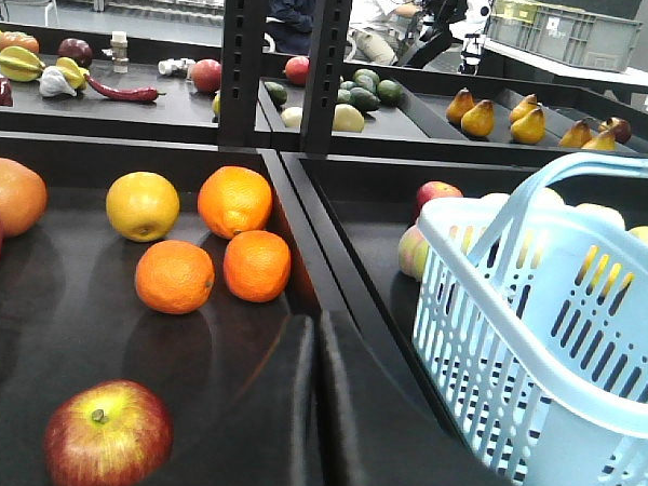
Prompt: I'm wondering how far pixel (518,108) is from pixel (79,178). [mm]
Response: 1091 mm

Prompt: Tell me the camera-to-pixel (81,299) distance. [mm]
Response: 542 mm

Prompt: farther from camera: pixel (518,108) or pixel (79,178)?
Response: pixel (518,108)

